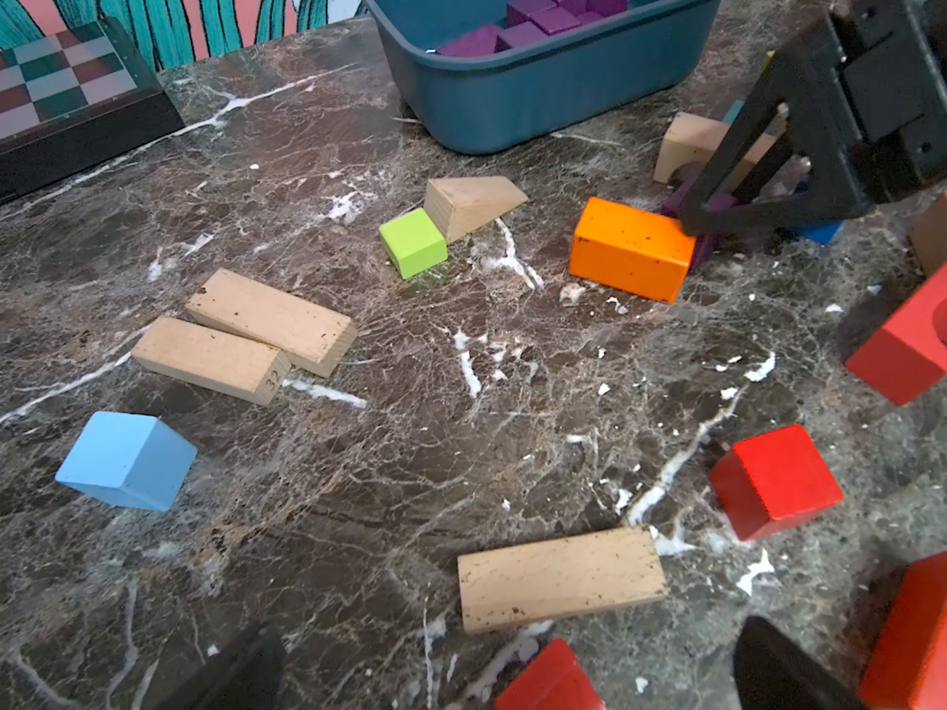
- farther object (the orange block @ <630, 245> | the plain wooden bar @ <588, 573>): the orange block
- the plain wooden bar @ <588, 573> end-to-end length: 3 inches
- length of the orange block @ <630, 245>: 2 inches
- camera range to the red curved wooden block @ <906, 360>: 8 inches
